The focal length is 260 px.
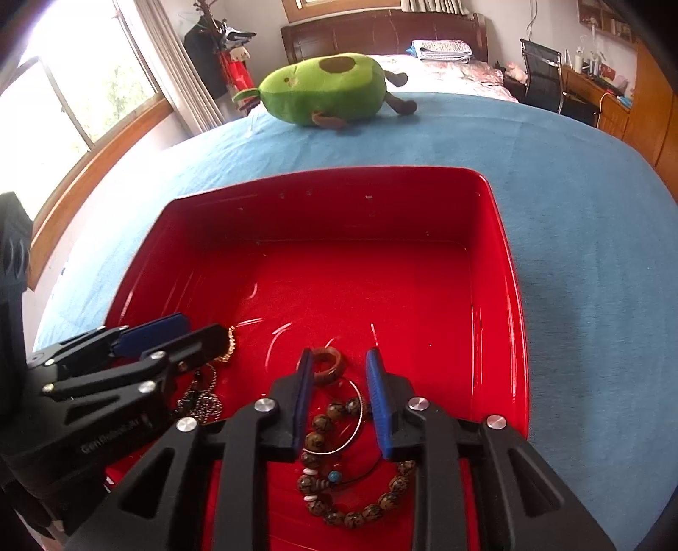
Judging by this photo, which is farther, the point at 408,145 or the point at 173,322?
the point at 408,145

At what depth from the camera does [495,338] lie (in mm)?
110

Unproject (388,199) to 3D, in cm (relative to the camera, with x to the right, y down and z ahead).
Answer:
(3.2, -5.8, 15.9)

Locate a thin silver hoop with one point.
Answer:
(352, 424)

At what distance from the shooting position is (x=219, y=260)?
229 millimetres

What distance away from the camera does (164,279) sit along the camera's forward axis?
0.195m

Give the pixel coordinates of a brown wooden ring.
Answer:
(327, 365)

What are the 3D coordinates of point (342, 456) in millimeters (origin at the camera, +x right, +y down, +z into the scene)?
(2, 95, 127)

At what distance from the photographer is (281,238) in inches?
8.28

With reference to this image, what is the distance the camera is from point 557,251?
6.14 inches

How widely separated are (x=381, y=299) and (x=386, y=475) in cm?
11.3

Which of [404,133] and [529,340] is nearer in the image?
[529,340]

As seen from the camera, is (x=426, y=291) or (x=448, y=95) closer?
(x=426, y=291)

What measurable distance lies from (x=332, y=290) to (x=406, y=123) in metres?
0.259

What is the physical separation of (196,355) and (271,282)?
9.8 centimetres

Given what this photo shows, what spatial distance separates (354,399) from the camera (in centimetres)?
13.7

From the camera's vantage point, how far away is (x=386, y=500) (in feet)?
0.335

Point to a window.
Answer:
(64, 98)

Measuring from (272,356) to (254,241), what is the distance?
104 mm

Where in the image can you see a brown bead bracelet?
(360, 505)

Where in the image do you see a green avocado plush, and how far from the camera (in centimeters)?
(326, 89), 26.0 centimeters

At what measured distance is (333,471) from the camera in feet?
0.393
